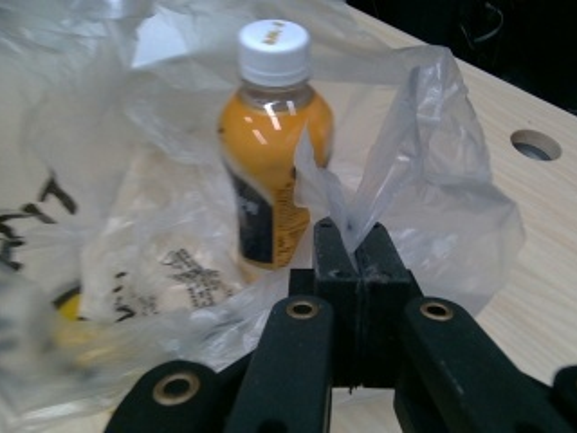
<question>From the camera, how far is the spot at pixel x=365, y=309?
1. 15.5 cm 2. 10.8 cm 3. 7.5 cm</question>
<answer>3</answer>
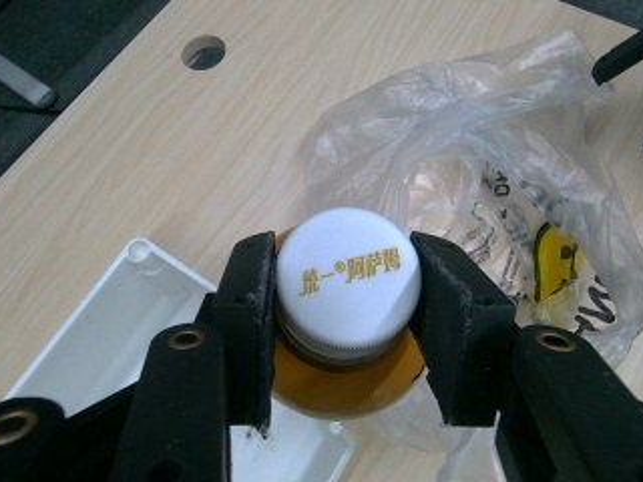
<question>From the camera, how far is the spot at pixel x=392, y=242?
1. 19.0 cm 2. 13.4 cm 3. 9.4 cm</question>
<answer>3</answer>
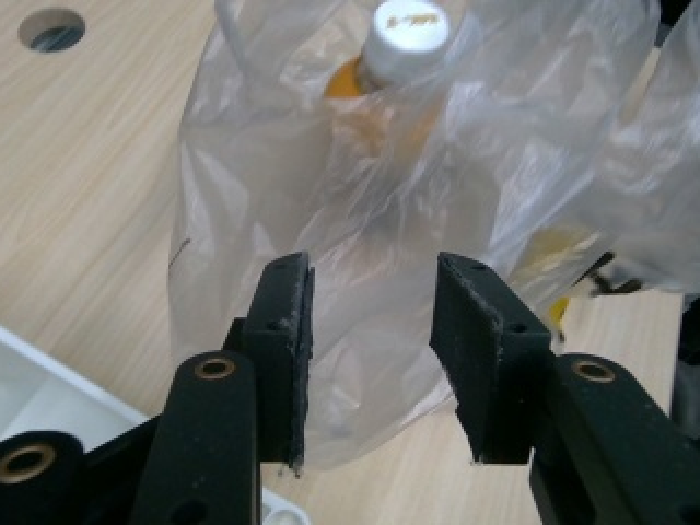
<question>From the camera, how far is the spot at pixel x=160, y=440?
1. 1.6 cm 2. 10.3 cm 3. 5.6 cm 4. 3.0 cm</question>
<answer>3</answer>
